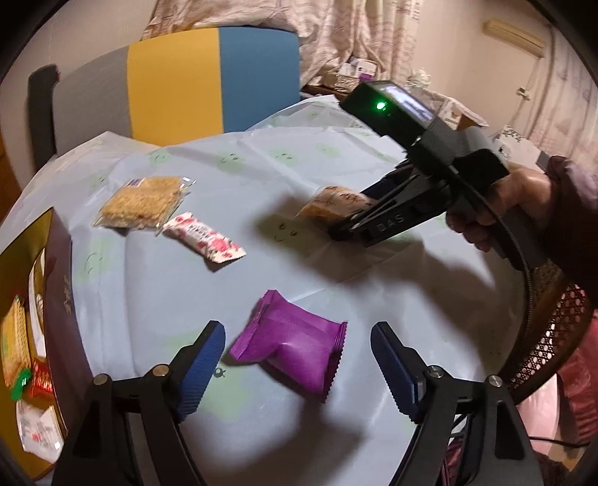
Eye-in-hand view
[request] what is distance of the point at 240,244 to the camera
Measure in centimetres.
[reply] 21.0
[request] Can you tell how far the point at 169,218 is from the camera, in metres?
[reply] 0.220
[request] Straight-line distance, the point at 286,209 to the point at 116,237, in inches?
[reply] 7.9
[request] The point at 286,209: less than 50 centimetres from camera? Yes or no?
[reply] Yes
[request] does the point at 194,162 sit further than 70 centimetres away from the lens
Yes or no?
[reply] No
